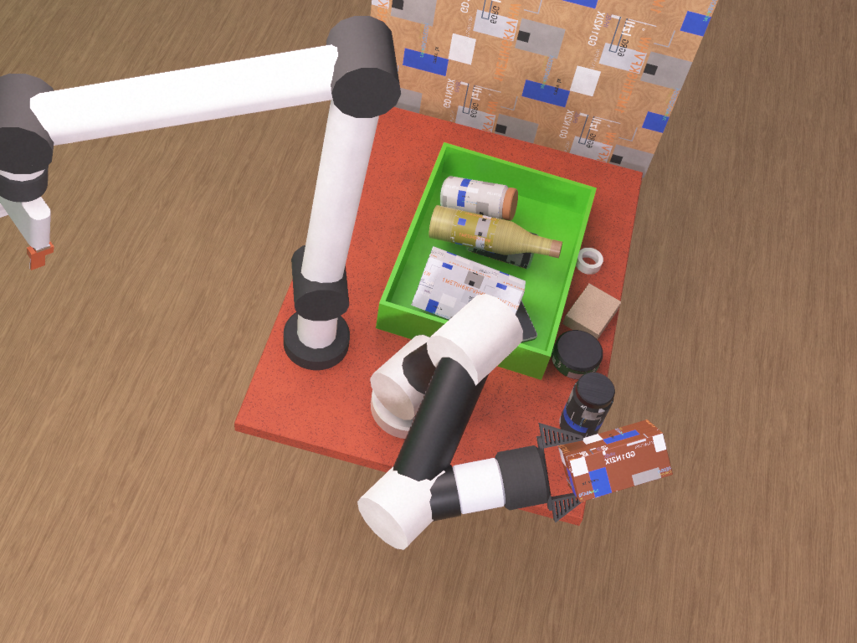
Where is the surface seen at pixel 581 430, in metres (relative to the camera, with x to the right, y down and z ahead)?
(0.249, 0.178, 1.775)

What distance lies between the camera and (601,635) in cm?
256.8

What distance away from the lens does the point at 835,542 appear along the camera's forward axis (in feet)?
9.13

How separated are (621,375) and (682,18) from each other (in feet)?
4.22

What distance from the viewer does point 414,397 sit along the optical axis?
66.01 inches

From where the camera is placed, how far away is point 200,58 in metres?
3.49

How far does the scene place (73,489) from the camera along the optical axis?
2.62m

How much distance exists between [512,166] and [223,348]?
1157mm

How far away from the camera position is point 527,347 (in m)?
1.82

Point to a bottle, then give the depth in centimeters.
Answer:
(488, 234), 189.4 centimeters

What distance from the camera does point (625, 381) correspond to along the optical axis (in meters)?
2.98

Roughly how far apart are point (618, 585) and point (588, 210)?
3.519ft

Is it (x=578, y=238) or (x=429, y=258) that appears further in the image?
(x=578, y=238)

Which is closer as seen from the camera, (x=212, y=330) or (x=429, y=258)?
(x=429, y=258)

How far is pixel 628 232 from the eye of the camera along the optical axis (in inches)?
82.19

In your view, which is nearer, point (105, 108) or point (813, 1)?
point (105, 108)

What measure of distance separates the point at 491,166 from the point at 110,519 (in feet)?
4.17

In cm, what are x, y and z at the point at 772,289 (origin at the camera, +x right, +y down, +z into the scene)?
(102.0, -9.6, 323.4)
